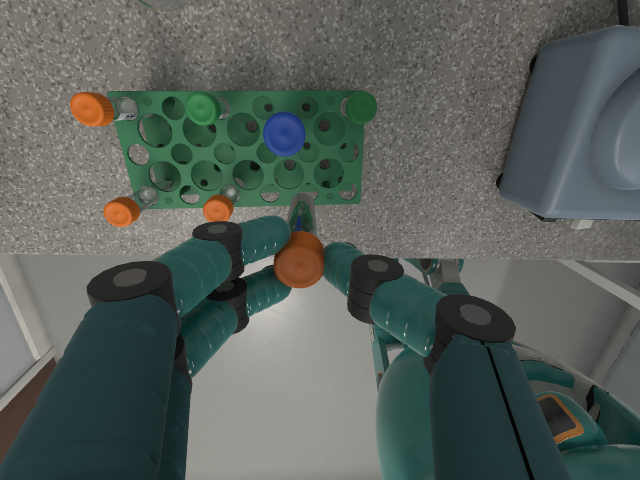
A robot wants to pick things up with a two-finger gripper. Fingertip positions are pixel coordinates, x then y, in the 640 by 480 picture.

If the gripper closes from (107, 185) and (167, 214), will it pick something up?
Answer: Yes

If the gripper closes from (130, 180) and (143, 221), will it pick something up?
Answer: Yes

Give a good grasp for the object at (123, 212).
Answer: [[118, 179], [155, 222]]

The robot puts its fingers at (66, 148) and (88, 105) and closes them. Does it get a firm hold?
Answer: No

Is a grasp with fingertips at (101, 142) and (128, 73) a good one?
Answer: Yes

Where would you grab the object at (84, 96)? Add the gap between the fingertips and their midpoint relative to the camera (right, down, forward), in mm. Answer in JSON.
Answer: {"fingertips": [[104, 75], [122, 139]], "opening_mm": 43, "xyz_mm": [-152, -97, 223]}

